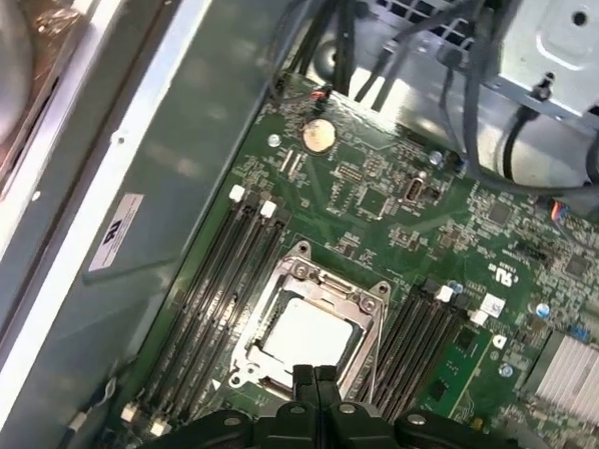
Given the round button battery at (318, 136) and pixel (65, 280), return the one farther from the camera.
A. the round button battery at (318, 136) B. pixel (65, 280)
A
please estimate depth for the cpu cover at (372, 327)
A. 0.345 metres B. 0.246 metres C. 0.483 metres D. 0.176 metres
B
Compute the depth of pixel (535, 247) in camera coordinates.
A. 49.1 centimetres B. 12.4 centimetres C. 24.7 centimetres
C
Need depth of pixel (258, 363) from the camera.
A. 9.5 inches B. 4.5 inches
A
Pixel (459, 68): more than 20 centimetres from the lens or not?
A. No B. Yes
B
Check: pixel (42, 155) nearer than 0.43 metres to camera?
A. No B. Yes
B
